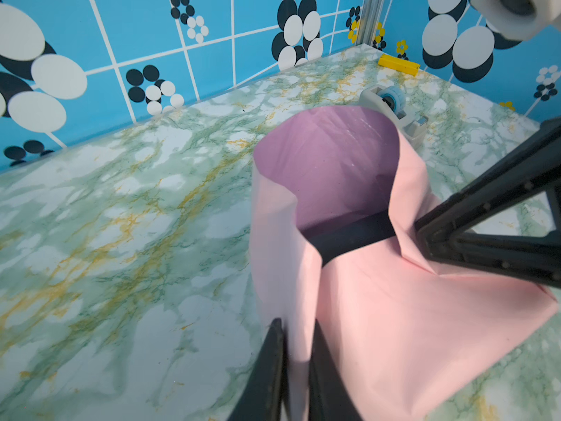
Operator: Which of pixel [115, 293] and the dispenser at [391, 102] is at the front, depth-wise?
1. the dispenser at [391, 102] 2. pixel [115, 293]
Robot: 2.
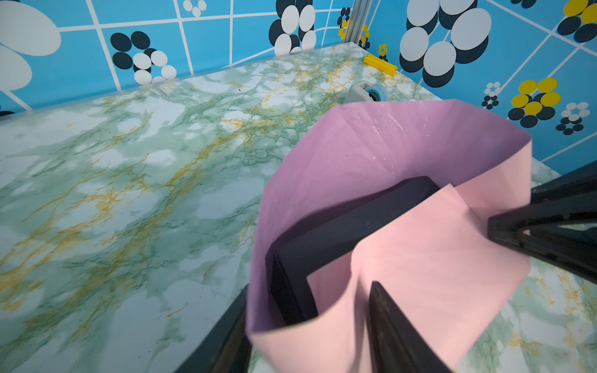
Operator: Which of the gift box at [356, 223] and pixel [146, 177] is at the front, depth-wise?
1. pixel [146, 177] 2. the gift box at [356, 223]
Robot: 2.
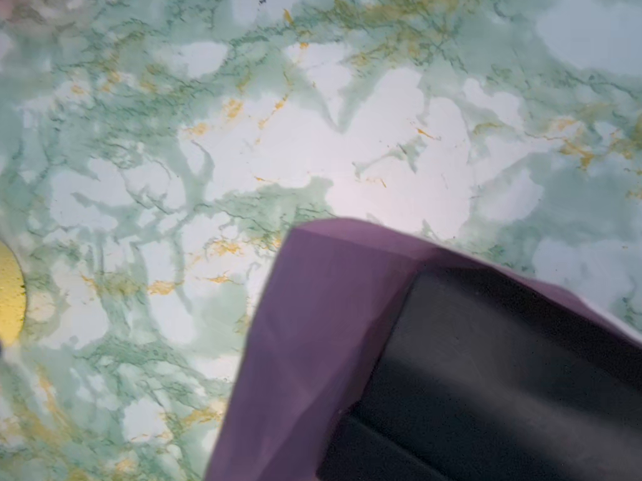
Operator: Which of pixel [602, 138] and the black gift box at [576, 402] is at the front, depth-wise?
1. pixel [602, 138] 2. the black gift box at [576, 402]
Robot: 2.
